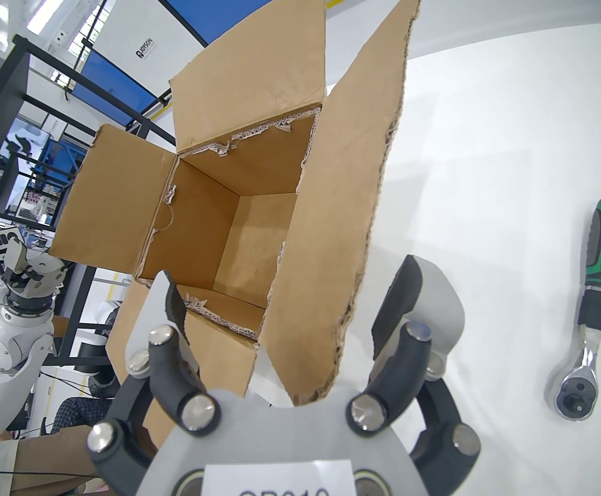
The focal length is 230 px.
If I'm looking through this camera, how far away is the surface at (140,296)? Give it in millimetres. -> 325
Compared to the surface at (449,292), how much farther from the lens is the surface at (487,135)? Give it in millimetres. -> 186
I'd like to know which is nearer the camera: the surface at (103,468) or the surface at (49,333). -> surface at (103,468)
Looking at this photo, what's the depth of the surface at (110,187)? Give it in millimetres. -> 350
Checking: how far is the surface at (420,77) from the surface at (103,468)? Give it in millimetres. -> 498
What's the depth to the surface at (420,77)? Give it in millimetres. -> 339
